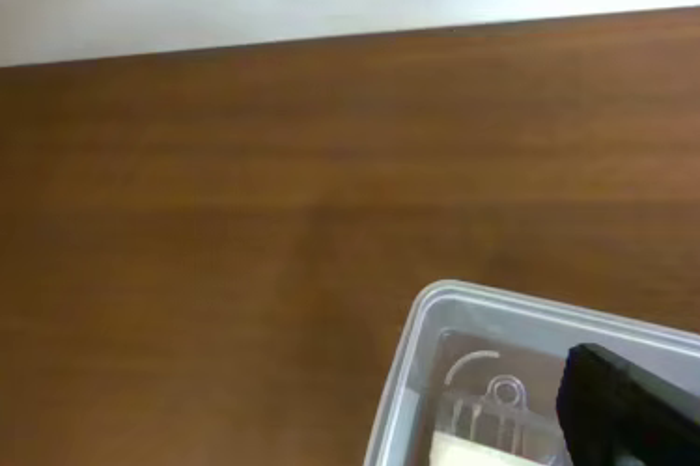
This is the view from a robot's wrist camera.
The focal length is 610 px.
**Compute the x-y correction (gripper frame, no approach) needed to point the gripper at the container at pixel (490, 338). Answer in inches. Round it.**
Right: 5 inches; down: 8 inches.

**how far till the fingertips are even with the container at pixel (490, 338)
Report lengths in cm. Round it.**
~23 centimetres.

